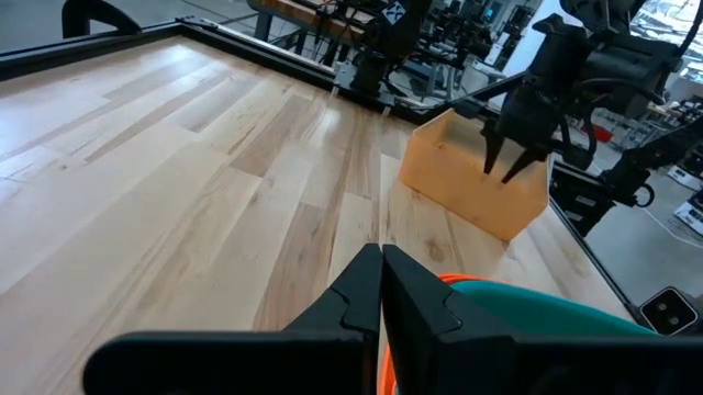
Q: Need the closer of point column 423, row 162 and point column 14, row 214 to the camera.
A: point column 14, row 214
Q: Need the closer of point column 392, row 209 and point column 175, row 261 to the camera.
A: point column 175, row 261
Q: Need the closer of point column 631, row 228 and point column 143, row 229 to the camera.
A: point column 143, row 229
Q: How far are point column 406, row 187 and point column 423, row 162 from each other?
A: The distance is about 40 mm.
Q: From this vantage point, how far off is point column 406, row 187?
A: The camera is 477 mm from point column 406, row 187.
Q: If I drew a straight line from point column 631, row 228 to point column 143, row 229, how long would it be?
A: Best guess: 3369 mm.
